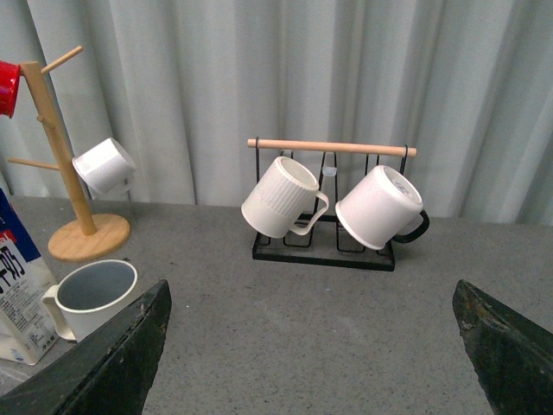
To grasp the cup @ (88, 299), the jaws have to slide left.
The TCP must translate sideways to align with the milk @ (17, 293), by 0.290 metres left.
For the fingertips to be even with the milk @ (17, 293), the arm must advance 0.199 metres.
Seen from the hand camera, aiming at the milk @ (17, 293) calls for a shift down.
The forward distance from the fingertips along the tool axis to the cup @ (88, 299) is 0.222 metres.
